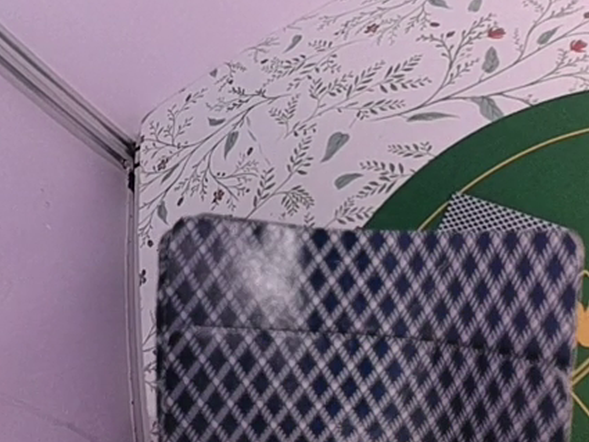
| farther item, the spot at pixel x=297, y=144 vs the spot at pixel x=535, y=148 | spot at pixel x=297, y=144 |
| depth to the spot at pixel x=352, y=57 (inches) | 16.9 |
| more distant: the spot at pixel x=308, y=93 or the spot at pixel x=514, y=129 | spot at pixel x=308, y=93 |
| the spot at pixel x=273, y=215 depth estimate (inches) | 15.1 |
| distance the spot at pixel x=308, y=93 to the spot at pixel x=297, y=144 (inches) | 2.4 |
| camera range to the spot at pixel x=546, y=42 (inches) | 13.0 |
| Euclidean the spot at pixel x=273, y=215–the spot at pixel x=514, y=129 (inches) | 7.8 |
